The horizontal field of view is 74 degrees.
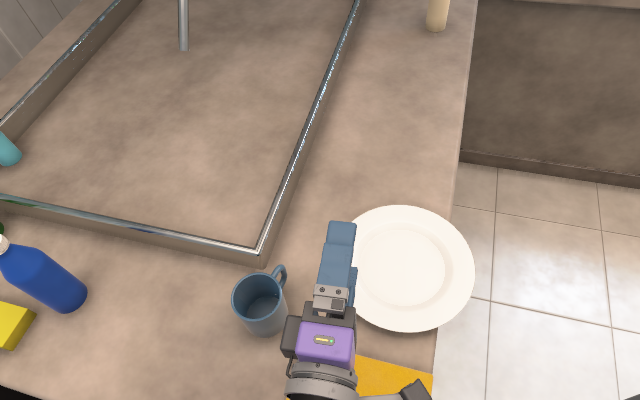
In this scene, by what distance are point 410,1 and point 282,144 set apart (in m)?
0.674

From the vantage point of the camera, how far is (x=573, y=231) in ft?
5.827

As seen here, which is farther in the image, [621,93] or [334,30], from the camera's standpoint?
[621,93]

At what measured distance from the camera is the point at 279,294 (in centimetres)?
74.3

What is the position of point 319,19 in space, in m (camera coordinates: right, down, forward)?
(-0.002, -0.548, 1.288)

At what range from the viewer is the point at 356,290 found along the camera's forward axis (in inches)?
30.08

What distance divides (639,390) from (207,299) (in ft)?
4.905

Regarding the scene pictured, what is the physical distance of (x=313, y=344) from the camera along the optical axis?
1.233 ft

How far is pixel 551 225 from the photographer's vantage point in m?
1.800

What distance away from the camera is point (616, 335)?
152.6cm

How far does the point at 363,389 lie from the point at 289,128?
613mm

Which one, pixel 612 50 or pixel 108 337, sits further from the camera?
pixel 612 50

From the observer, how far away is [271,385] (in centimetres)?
69.8

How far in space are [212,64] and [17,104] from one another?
0.499 m

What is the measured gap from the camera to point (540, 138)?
1.795 meters

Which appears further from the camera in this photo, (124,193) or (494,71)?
(494,71)

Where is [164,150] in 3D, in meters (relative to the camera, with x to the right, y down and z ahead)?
(-0.375, -0.119, 1.023)

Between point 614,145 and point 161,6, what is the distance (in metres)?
1.797

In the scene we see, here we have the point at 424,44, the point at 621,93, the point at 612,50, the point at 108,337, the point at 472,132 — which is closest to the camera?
the point at 108,337

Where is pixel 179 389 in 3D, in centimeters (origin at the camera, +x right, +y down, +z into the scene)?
(-23.3, 31.5, 70.5)

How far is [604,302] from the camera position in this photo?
62.88 inches

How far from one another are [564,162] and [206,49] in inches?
61.55

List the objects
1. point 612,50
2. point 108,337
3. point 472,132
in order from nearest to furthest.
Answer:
1. point 108,337
2. point 612,50
3. point 472,132
